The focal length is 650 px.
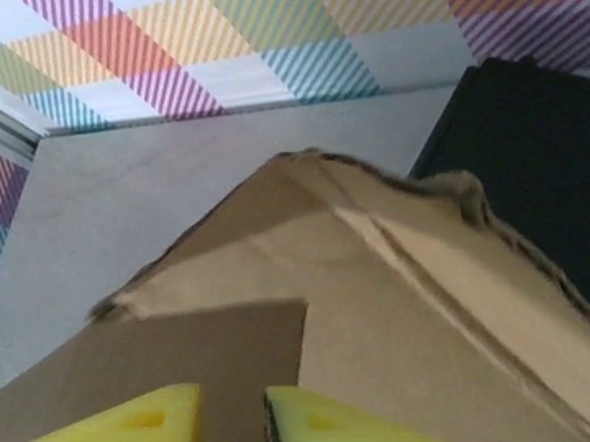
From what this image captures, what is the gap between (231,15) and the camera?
521 millimetres

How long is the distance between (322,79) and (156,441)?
0.540m

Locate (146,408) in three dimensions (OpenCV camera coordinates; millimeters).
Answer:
(-19, 24, 83)

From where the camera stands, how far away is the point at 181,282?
12.7 cm

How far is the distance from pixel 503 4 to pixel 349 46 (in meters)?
0.128

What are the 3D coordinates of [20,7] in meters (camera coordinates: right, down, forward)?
(-0.253, -0.197, 0.558)

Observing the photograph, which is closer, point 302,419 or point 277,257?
point 302,419

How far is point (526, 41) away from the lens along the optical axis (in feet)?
1.609

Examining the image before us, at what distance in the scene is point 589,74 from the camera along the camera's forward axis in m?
0.502

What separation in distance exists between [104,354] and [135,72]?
55.4 cm

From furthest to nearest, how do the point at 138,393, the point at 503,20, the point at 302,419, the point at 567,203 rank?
the point at 503,20, the point at 567,203, the point at 138,393, the point at 302,419

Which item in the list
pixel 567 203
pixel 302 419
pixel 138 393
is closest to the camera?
pixel 302 419

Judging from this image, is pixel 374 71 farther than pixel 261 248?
Yes

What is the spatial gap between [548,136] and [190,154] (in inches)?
14.40

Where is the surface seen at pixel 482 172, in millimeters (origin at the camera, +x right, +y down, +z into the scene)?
(122, -33, 438)

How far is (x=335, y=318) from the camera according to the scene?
0.129m

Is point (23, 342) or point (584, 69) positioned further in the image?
point (23, 342)

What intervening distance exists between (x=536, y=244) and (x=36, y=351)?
0.516 meters

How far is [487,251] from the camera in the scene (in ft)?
0.397

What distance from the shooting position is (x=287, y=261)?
4.84 inches

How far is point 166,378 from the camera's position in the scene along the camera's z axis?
11.7 cm

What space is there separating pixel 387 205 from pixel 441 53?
437 millimetres

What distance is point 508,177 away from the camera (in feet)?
1.407
